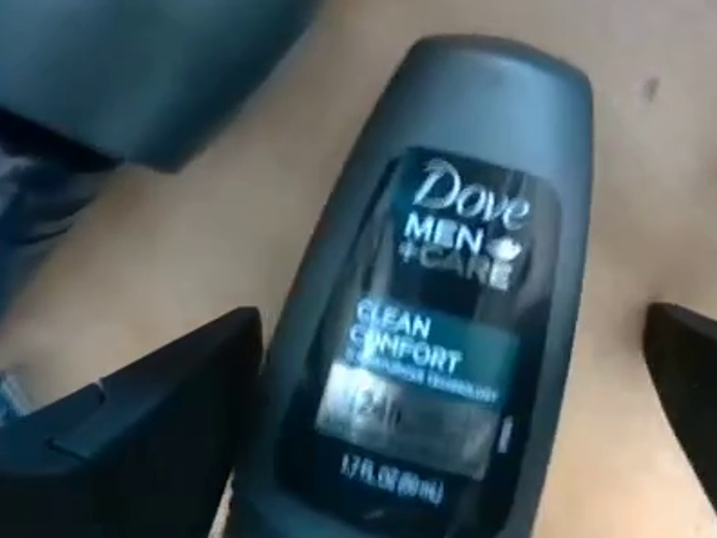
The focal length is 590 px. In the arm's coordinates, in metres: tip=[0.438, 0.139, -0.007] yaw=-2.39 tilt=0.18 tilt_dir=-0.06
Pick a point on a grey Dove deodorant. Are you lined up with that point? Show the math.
Grey Dove deodorant: at (422, 307)
Going straight down, the gripper lands at: (470, 341)
Error right in the image ≈ -0.007 m
Error up in the image ≈ 0.015 m
Image right, in the arm's axes = (cos(yaw), sin(yaw)) = (cos(-2.39), sin(-2.39)) = (-0.731, -0.683)
Image up, in the arm's axes = (-sin(yaw), cos(yaw)) = (0.683, -0.731)
Move = error right * image right + error up * image up = -0.007 * (-0.731, -0.683) + 0.015 * (0.683, -0.731) = (0.015, -0.006) m
New position = tip + move = (0.438, 0.139) + (0.015, -0.006) = (0.453, 0.133) m
Length of the move = sqrt(0.015^2 + (-0.006)^2) = 0.016 m
Lined up (within 0.02 m)? 0.016 < 0.02, so yes
